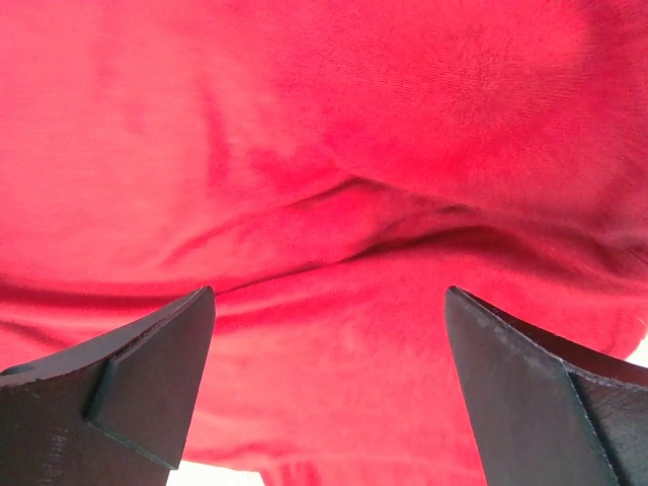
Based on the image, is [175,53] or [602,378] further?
[175,53]

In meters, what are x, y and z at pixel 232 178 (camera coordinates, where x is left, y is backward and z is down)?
(0.055, -0.220, -0.039)

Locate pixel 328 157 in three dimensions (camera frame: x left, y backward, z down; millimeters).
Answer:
(2, -199, -46)

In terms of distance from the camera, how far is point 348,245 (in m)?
0.214

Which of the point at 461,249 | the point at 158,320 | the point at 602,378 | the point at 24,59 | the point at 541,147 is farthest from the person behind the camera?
the point at 24,59

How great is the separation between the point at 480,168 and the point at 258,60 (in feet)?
0.383

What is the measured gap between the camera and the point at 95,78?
8.74 inches

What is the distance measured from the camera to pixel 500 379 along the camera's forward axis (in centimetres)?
10.0

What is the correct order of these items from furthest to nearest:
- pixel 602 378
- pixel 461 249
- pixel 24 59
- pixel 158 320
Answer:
1. pixel 24 59
2. pixel 461 249
3. pixel 158 320
4. pixel 602 378

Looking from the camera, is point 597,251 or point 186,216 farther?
point 186,216

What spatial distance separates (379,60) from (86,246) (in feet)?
0.763

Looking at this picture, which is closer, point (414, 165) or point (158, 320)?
point (158, 320)

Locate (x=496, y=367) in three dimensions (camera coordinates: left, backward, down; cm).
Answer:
(-4.3, -10.3, 3.1)

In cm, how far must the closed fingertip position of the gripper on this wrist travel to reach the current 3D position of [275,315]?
10.6

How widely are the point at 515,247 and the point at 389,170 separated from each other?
0.070 meters

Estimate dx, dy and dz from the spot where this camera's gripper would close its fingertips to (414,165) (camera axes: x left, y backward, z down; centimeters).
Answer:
(-4.0, -3.9, -5.7)

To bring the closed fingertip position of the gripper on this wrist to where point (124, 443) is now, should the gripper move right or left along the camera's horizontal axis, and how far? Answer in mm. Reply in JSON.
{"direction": "left", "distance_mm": 44}

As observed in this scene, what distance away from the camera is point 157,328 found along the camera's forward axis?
4.00 inches

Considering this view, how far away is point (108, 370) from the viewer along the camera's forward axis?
0.079 m

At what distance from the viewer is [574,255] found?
0.595 ft

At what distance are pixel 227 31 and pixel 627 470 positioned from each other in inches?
8.38

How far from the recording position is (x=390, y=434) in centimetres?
25.7

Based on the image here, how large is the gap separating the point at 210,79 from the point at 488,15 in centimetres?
13.3

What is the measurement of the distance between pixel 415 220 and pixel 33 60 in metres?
0.238

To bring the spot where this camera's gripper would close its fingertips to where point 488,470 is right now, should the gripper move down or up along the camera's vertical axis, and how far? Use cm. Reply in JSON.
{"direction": "down", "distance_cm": 4.3}

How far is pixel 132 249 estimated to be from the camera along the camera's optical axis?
26.4 centimetres

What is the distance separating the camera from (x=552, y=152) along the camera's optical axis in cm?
16.8
